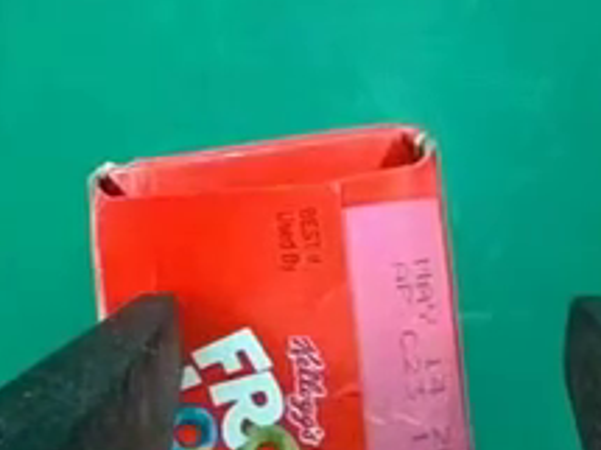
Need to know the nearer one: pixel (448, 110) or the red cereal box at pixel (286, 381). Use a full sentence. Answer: Looking at pixel (448, 110) and the red cereal box at pixel (286, 381), what sits nearer the lens is the red cereal box at pixel (286, 381).
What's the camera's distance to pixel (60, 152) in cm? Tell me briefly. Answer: Pixel (60, 152) is at a depth of 22.5 cm.
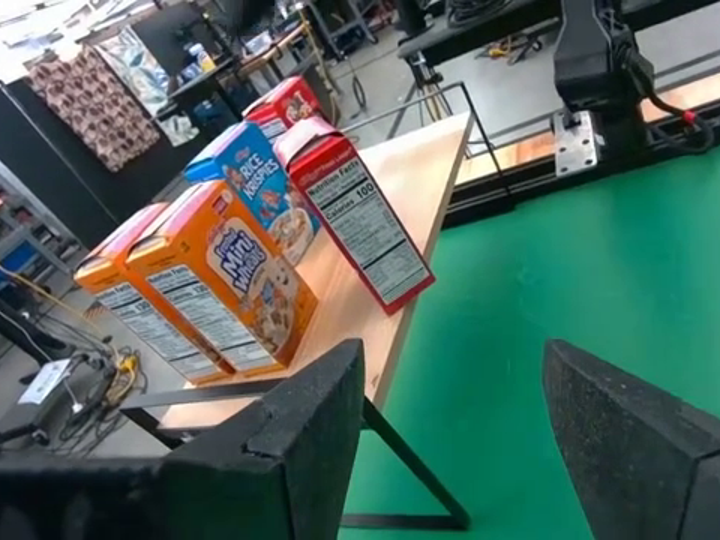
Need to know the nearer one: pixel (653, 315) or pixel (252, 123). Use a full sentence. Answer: Looking at pixel (653, 315) and pixel (252, 123), what sits nearer the lens is pixel (653, 315).
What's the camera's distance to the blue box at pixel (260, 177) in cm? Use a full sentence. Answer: The blue box at pixel (260, 177) is at a depth of 45.5 cm.
